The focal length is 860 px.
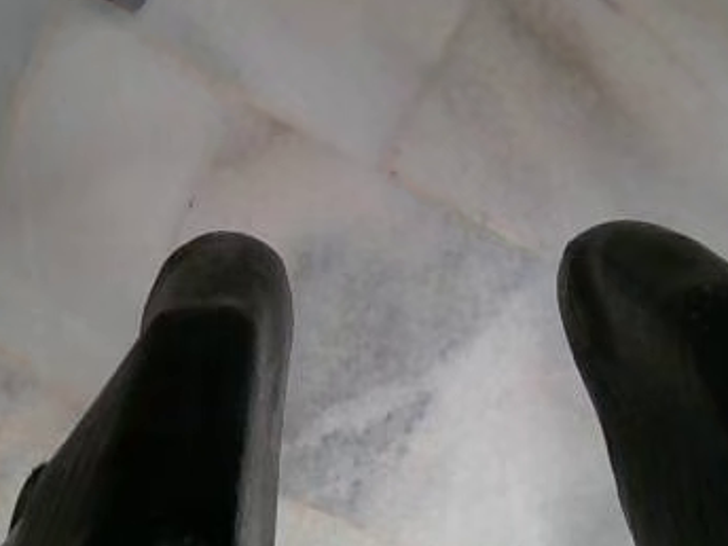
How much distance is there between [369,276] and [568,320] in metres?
0.533

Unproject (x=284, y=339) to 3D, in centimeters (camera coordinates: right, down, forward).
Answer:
(-0.9, 0.7, 9.4)

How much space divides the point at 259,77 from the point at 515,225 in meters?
0.220

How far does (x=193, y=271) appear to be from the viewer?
3.48 inches

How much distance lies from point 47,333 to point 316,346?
0.639 feet

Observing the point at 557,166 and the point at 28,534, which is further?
the point at 557,166

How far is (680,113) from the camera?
0.668m

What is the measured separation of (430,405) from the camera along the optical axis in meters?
0.646

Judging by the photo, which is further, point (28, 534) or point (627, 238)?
point (627, 238)

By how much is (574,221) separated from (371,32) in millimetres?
208

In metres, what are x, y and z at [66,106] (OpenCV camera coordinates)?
(-0.215, -0.120, 0.601)

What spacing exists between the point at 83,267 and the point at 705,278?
1.881 feet

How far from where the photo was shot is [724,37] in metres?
0.673

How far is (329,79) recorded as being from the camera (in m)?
0.628

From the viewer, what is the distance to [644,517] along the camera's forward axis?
83 millimetres

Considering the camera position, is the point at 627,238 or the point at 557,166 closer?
the point at 627,238

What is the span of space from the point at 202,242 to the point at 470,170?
56.1cm

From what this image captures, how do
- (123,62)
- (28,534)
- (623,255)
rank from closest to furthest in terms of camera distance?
1. (28,534)
2. (623,255)
3. (123,62)

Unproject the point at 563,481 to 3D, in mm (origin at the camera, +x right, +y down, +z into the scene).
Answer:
(149, 155, 661)

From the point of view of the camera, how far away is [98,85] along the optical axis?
1.980ft

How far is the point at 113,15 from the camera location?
604 mm

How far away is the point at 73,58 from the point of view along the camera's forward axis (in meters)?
0.600

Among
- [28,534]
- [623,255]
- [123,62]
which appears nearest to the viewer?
[28,534]
